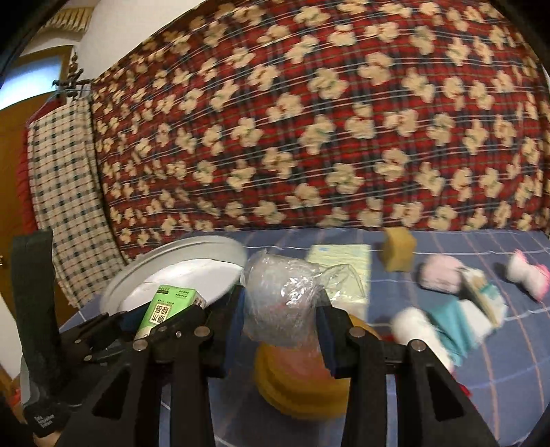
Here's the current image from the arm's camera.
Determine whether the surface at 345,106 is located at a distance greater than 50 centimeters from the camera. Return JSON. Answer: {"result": false}
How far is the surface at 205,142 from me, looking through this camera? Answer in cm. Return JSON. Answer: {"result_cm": 48.2}
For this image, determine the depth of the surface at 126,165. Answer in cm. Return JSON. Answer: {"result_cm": 66.7}
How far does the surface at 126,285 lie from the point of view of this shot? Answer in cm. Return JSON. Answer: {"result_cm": 32.5}
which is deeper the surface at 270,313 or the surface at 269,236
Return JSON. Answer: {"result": "surface at 269,236"}
